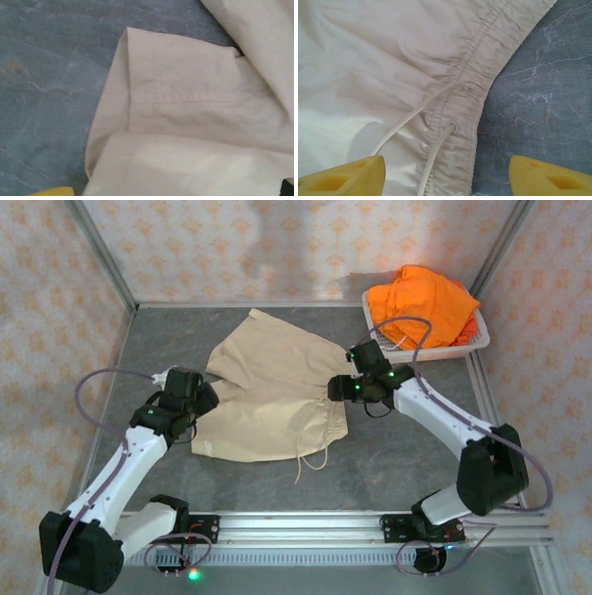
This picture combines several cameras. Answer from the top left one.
Q: How much more forward travel do the fingers need to be level with the beige shorts at pixel (183,109) (inches)?
A: 5.9 inches.
